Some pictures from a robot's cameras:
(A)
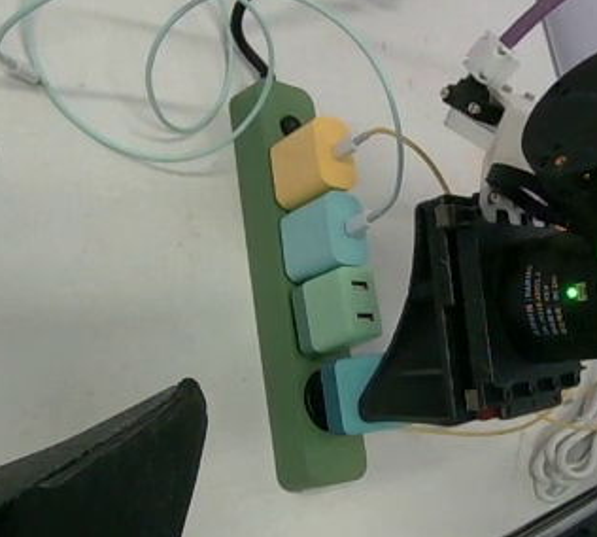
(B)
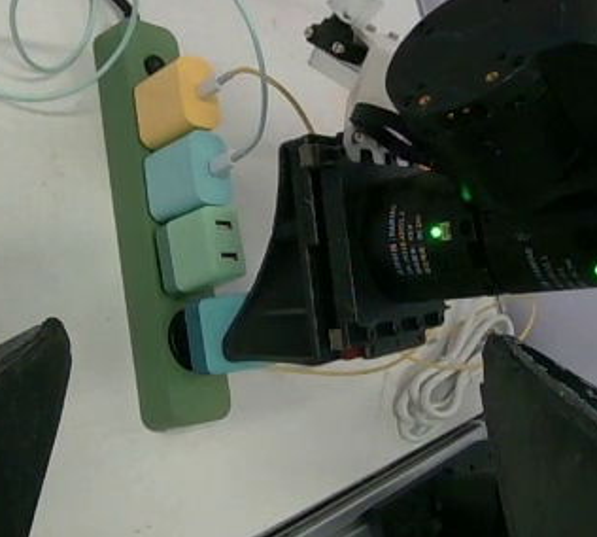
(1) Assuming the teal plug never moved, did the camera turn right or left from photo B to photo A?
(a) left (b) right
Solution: (a) left
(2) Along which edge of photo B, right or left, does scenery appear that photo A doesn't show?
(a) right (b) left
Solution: (a) right
